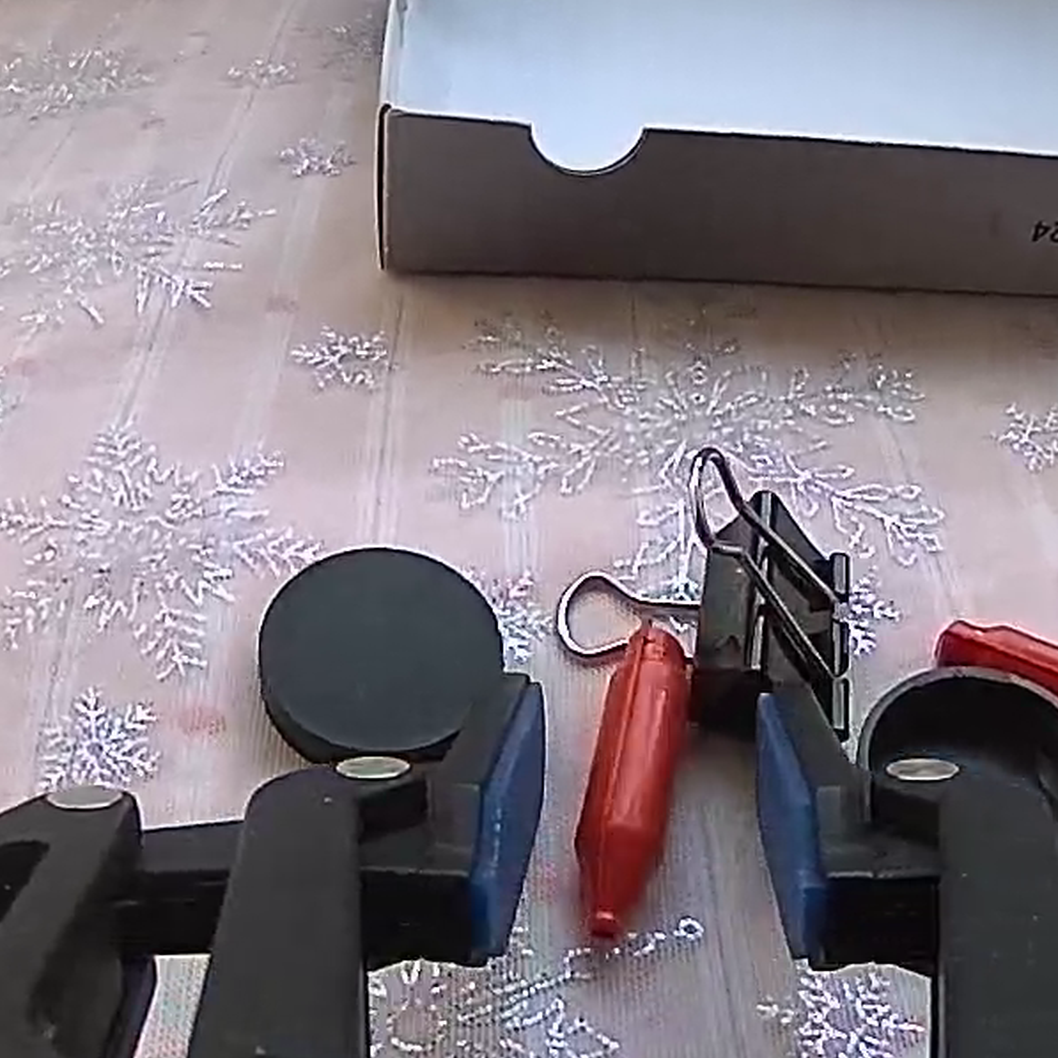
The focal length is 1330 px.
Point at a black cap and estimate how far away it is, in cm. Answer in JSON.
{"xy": [380, 647], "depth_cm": 17.0}
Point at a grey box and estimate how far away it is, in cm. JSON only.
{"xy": [665, 55], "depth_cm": 34.1}
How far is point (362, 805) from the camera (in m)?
0.097
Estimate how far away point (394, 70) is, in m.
0.246
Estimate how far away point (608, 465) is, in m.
0.216
